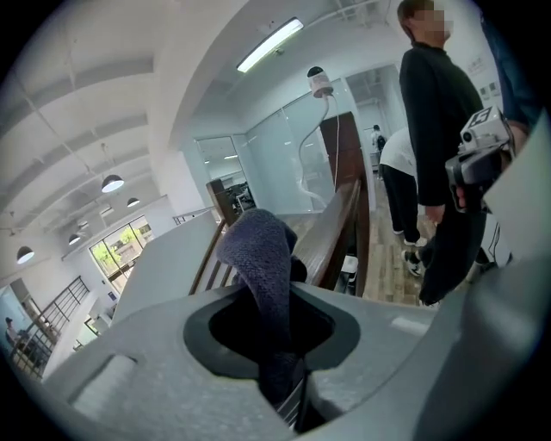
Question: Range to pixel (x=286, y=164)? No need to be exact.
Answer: 2.7 metres

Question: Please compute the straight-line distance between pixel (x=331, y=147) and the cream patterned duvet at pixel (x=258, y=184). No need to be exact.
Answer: cream patterned duvet not found

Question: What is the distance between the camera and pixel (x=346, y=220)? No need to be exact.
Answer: 0.2 metres

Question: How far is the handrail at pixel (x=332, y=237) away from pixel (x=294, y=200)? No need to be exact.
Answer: 2.9 metres

